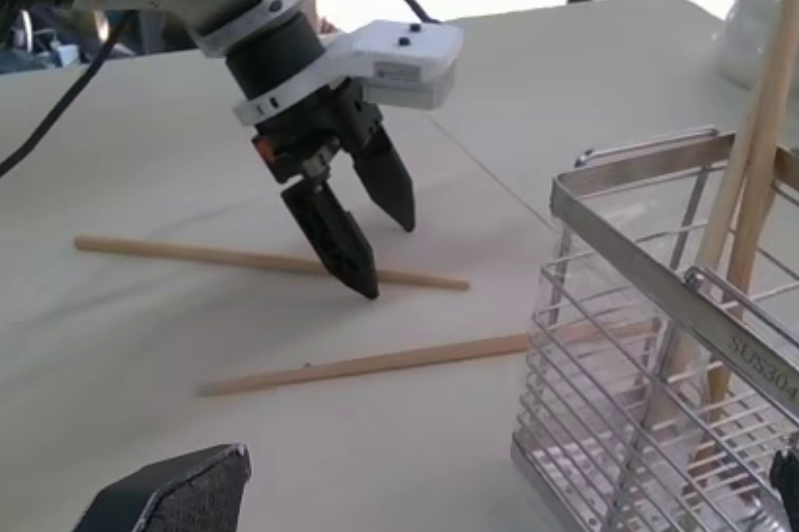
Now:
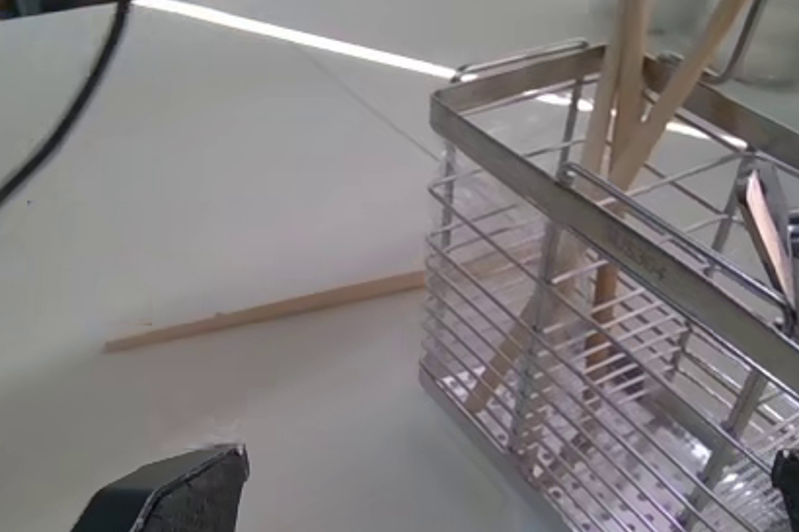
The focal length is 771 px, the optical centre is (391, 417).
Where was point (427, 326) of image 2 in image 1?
[525, 401]
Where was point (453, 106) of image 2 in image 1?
[574, 191]
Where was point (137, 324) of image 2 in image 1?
[233, 370]
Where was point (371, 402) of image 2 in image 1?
[459, 471]
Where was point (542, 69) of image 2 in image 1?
[669, 156]
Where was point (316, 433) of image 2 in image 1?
[402, 499]
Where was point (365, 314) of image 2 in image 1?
[458, 377]
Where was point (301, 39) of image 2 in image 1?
hidden
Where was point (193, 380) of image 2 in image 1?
[284, 433]
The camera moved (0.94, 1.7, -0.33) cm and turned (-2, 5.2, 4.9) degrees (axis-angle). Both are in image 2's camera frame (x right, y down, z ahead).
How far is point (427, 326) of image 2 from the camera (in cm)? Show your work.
Same point in image 1: (525, 401)
Lens distortion: small
Corrected for the turn = (525, 401) rotated by (2, -5.2, -4.9) degrees = (451, 366)
Parallax in y = 366 - 326 = 40 px
Pixels from centre = 366 - 417 = -51 px
Depth = (focal length * move down - pixels from centre * move ahead) / parallax = (771 * 1.7 - (-51) * (-0.33)) / 40 = (1310.7 - 16.83) / 40 = 1293.87 / 40 = 32.3 cm
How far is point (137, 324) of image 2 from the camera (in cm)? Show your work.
Same point in image 1: (233, 370)
Lens distortion: small
Corrected for the turn = (233, 370) rotated by (2, -5.2, -4.9) degrees = (153, 359)
Parallax in y = 359 - 324 = 35 px
Pixels from centre = 359 - 417 = -58 px
Depth = (focal length * move down - pixels from centre * move ahead) / parallax = (771 * 1.7 - (-58) * (-0.33)) / 35 = (1310.7 - 19.14) / 35 = 1291.56 / 35 = 36.9 cm
